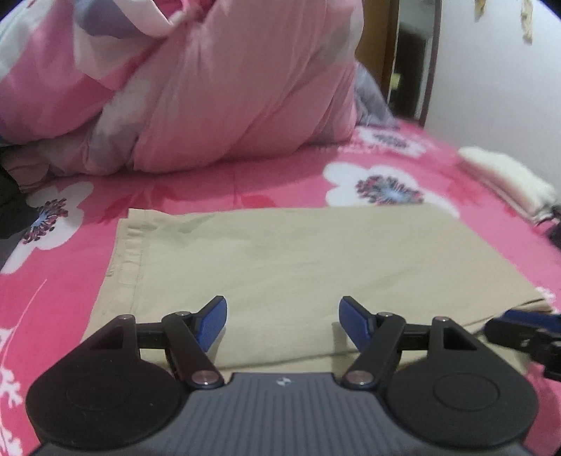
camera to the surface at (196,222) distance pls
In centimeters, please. 23.9 cm
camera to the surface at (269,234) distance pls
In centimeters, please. 25.3 cm
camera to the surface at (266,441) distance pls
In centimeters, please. 4.0 cm
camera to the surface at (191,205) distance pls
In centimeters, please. 34.5 cm
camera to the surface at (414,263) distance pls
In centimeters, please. 23.6 cm
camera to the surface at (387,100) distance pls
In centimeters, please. 238.0 cm
